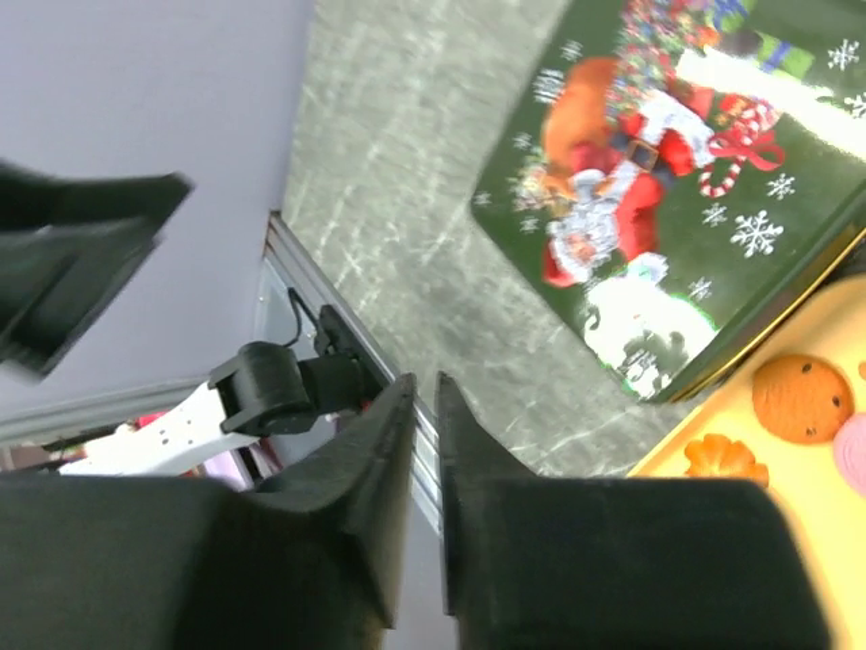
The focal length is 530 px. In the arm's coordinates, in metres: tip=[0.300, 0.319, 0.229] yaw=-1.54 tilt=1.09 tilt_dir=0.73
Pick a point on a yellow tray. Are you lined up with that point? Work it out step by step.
Yellow tray: at (826, 513)
Spot straight below the gripper: (678, 337)
Gap right in the image ≈ 0.042 m
Gap up in the image ≈ -0.088 m
Image right, in the arm's axes = (cos(yaw), sin(yaw)) = (cos(-1.54), sin(-1.54)) = (0.031, -1.000)
Image up, in the arm's axes = (-sin(yaw), cos(yaw)) = (1.000, 0.031)
Move = gap right * image right + gap up * image up = 0.042 * (0.031, -1.000) + (-0.088) * (1.000, 0.031) = (-0.087, -0.045) m
Goal = tip + move = (0.300, 0.319) + (-0.087, -0.045) = (0.213, 0.274) m
Length of the move = sqrt((-0.087)^2 + (-0.045)^2) = 0.098 m
Lined up (within 0.02 m)? 0.098 >= 0.02, so no
